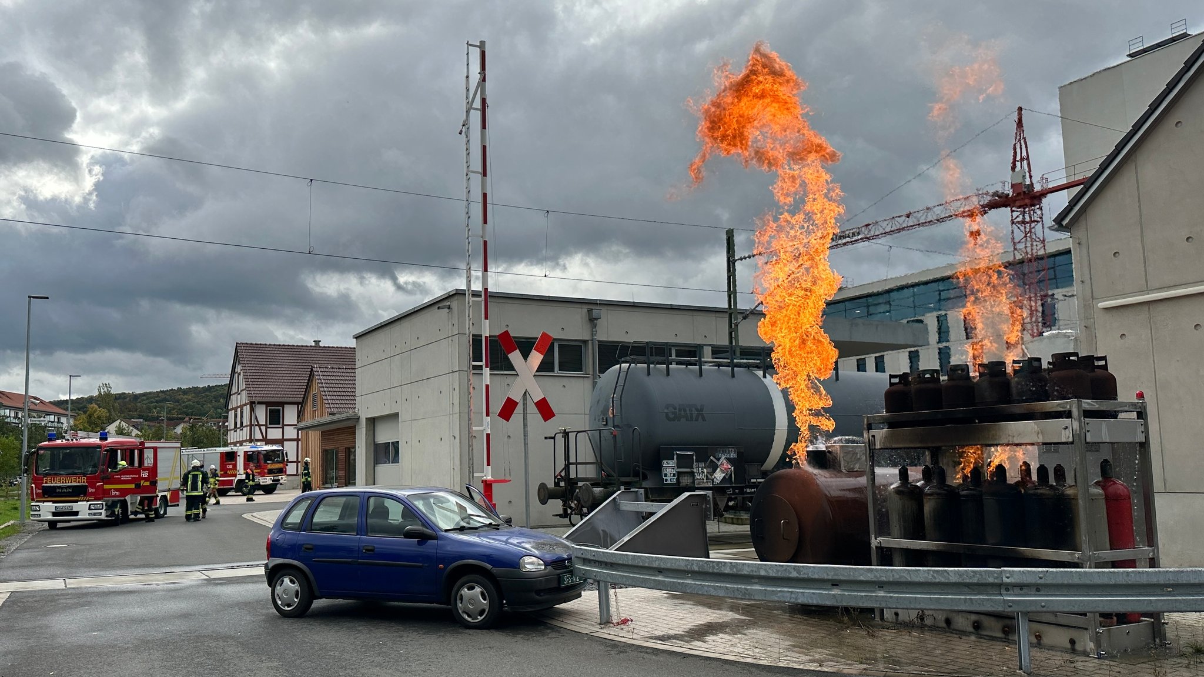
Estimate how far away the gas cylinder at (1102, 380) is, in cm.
812.5
